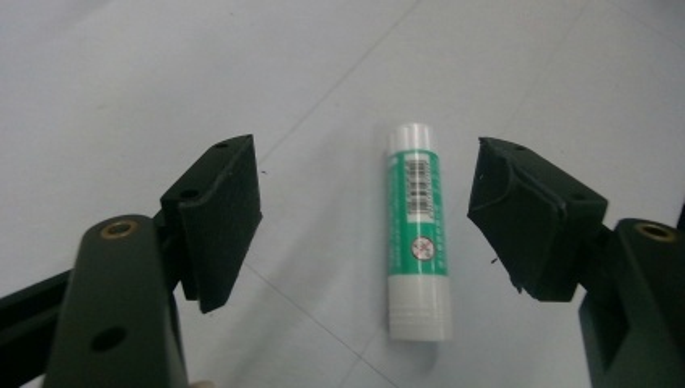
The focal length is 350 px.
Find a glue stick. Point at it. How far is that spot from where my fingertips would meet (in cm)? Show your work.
Where the fingertips would meet: pixel (358, 178), depth: about 10.8 cm
Glue stick: pixel (419, 303), depth: about 14.7 cm
Ahead = object depth - fingertip depth = 14.7 - 10.8 = 3.9 cm
Right of the fingertips: about 2.7 cm
Down from the fingertips: about 5.0 cm
Distance = sqrt(ahead^2 + right^2 + down^2) = sqrt(3.9^2 + 2.7^2 + 5.0^2) = 6.9 cm
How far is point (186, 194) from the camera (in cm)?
8.0
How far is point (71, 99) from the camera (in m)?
0.172
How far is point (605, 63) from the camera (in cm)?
23.4
